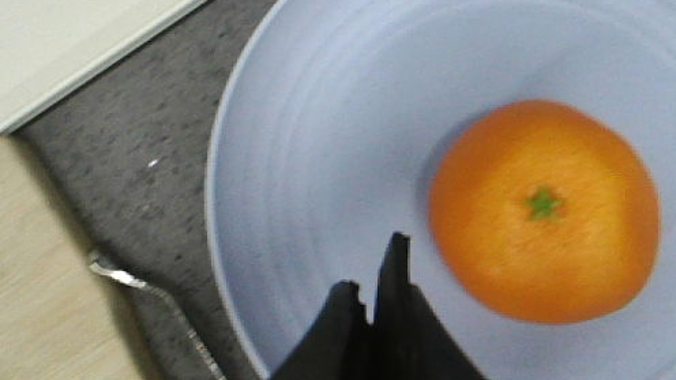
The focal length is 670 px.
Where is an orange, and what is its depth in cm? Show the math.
Pixel: (543, 204)
Edge pixels: (440, 163), (651, 268)
Size in pixels = √((651 − 440)² + (268 − 163)²) = 236 px
Actual size ≈ 7.2 cm
Distance from the camera = focal length × actual size / size in pixels = 670 × 7.2 / 236 = 20.4 cm
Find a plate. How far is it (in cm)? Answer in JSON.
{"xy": [477, 3], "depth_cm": 26.4}
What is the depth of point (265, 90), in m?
0.248
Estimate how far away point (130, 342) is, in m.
0.250
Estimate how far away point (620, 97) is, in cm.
25.7
